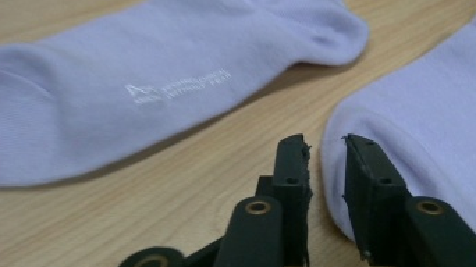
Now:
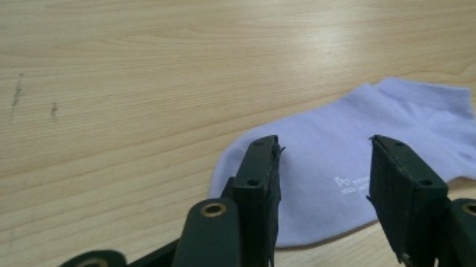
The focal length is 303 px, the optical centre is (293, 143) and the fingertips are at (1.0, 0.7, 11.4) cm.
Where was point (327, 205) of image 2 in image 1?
[112, 120]
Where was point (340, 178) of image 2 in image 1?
[135, 86]
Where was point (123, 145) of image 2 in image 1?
out of view
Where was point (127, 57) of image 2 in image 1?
out of view
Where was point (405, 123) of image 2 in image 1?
[241, 9]
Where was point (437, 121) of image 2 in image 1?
[286, 3]
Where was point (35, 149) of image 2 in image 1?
out of view
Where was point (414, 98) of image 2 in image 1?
out of view
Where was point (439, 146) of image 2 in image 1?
[283, 32]
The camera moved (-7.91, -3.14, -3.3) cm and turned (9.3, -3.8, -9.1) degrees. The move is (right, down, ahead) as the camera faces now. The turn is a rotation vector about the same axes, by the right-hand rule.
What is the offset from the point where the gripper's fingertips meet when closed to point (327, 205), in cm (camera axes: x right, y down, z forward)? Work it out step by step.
In image 1: (112, 120)
Lens distortion: small
Without the rotation = (112, 120) rotated by (-9.3, 3.8, 9.1) degrees = (141, 143)
Shift in x = 141 - 327 = -186 px
Pixels from centre = 141 - 293 = -152 px
Depth = (focal length * move right - pixels from centre * move ahead) / shift = (303 * (-7.91) - (-152) * (-3.3)) / (-186) = (-2396.73 - 501.6) / (-186) = -2898.33 / (-186) = 15.6 cm
Right of the camera = (x - centre x) * depth / focal length = (327 - 293) * 15.6 / 303 = 1.8 cm
Down from the camera = (y - centre y) * depth / focal length = (205 - 143) * 15.6 / 303 = 3.2 cm
From the fingertips = (right, down, depth) - fingertips = (1.8, 3.2, 15.6) - (1.0, 0.7, 11.4) = (0.8, 2.5, 4.2) cm
Between the fingers? no
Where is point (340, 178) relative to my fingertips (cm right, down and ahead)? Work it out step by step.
In image 1: (135, 86)
Lens distortion: small
Without the rotation = (135, 86) rotated by (-9.3, 3.8, 9.1) degrees = (169, 115)
Shift in x = 169 - 340 = -171 px
Pixels from centre = 169 - 293 = -124 px
Depth = (focal length * move right - pixels from centre * move ahead) / shift = (303 * (-7.91) - (-124) * (-3.3)) / (-171) = (-2396.73 - 409.2) / (-171) = -2805.93 / (-171) = 16.4 cm
Right of the camera = (x - centre x) * depth / focal length = (340 - 293) * 16.4 / 303 = 2.5 cm
Down from the camera = (y - centre y) * depth / focal length = (178 - 143) * 16.4 / 303 = 1.9 cm
From the fingertips = (right, down, depth) - fingertips = (2.5, 1.9, 16.4) - (1.0, 0.7, 11.4) = (1.5, 1.2, 5.0) cm
Between the fingers? no
